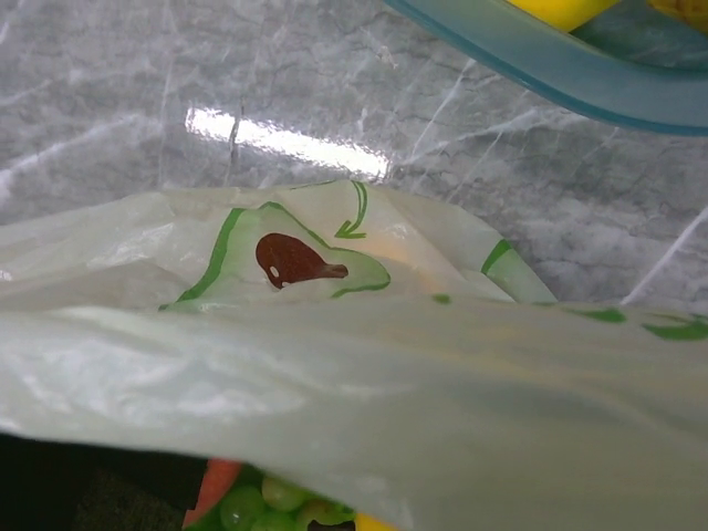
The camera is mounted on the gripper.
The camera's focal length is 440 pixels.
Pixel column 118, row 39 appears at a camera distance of 0.192 m.
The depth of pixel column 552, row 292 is 0.174 m.
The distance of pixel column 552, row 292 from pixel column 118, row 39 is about 0.218 m.
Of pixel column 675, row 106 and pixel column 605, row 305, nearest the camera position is pixel column 675, row 106.
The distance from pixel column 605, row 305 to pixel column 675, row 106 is 0.097 m.
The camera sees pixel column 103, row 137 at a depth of 0.198 m.
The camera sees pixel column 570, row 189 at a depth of 0.170 m.
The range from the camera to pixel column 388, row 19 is 0.174 m.
